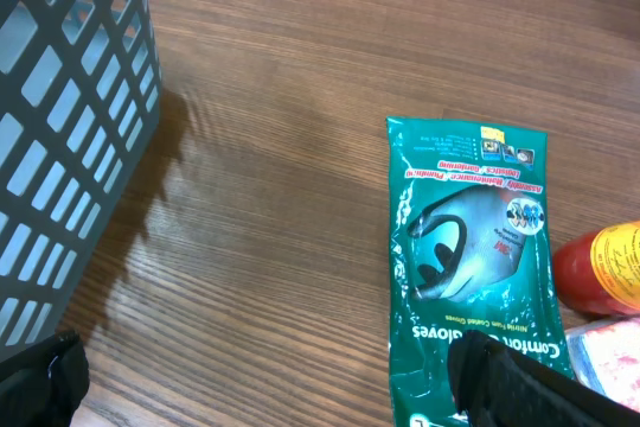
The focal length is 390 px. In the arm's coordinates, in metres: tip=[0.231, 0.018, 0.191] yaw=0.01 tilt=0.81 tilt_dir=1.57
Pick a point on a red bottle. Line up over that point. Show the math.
Red bottle: pixel (602, 262)
Spot straight below the gripper: (268, 354)
Gap right in the picture ≈ 0.230 m
Gap up in the picture ≈ 0.060 m
Picture right, in the arm's axes = (cos(yaw), sin(yaw)) = (cos(0.01), sin(0.01)) = (1.000, 0.010)
Picture up, in the arm's axes = (-sin(yaw), cos(yaw)) = (-0.010, 1.000)
Move = gap right * picture right + gap up * picture up = 0.230 * (1.000, 0.010) + 0.060 * (-0.010, 1.000) = (0.229, 0.062) m
Target = tip + move = (0.231, 0.018) + (0.229, 0.062) = (0.460, 0.080) m
Distance to move = sqrt(0.229^2 + 0.062^2) = 0.237 m
Lined up to begin with (within 0.02 m)? 0.237 >= 0.02, so no
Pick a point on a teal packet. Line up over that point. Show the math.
Teal packet: pixel (471, 255)
Spot straight below the gripper: (268, 354)
Gap right in the picture ≈ 0.157 m
Gap up in the picture ≈ 0.073 m
Picture right, in the arm's axes = (cos(yaw), sin(yaw)) = (cos(0.01), sin(0.01)) = (1.000, 0.010)
Picture up, in the arm's axes = (-sin(yaw), cos(yaw)) = (-0.010, 1.000)
Move = gap right * picture right + gap up * picture up = 0.157 * (1.000, 0.010) + 0.073 * (-0.010, 1.000) = (0.156, 0.075) m
Target = tip + move = (0.231, 0.018) + (0.156, 0.075) = (0.387, 0.093) m
Distance to move = sqrt(0.156^2 + 0.075^2) = 0.173 m
Lined up to begin with (within 0.02 m)? 0.173 >= 0.02, so no
